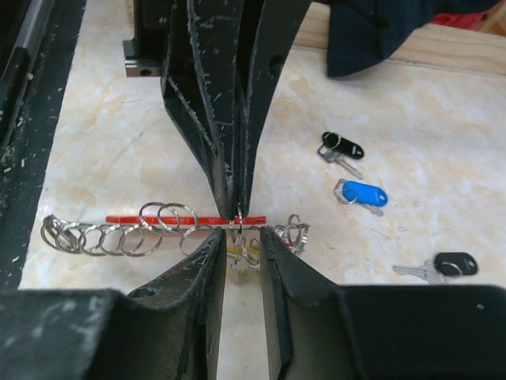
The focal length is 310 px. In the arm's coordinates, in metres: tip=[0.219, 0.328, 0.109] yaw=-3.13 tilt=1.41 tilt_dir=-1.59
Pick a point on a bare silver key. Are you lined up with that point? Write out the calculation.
Bare silver key: at (330, 156)
Going straight down, the gripper lands at: (214, 285)
Gap right in the image ≈ 0.109 m
Gap up in the image ≈ 0.135 m
Image right, in the arm's axes = (cos(yaw), sin(yaw)) = (cos(-3.13), sin(-3.13)) = (-1.000, -0.012)
Image up, in the arm's axes = (-sin(yaw), cos(yaw)) = (0.012, -1.000)
Move = gap right * image right + gap up * image up = 0.109 * (-1.000, -0.012) + 0.135 * (0.012, -1.000) = (-0.107, -0.136) m
New position = tip + move = (0.219, 0.328) + (-0.107, -0.136) = (0.112, 0.192) m
Distance to move = sqrt((-0.107)^2 + (-0.136)^2) = 0.173 m
Lined up (within 0.02 m)? 0.173 >= 0.02, so no
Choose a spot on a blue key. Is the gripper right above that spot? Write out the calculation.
Blue key: at (360, 193)
Going straight down, the gripper lands at: (214, 285)
Gap right in the image ≈ 0.133 m
Gap up in the image ≈ 0.092 m
Image right, in the arm's axes = (cos(yaw), sin(yaw)) = (cos(-3.13), sin(-3.13)) = (-1.000, -0.012)
Image up, in the arm's axes = (-sin(yaw), cos(yaw)) = (0.012, -1.000)
Move = gap right * image right + gap up * image up = 0.133 * (-1.000, -0.012) + 0.092 * (0.012, -1.000) = (-0.132, -0.094) m
New position = tip + move = (0.219, 0.328) + (-0.132, -0.094) = (0.087, 0.234) m
Distance to move = sqrt((-0.132)^2 + (-0.094)^2) = 0.162 m
Lined up (within 0.02 m)? 0.162 >= 0.02, so no
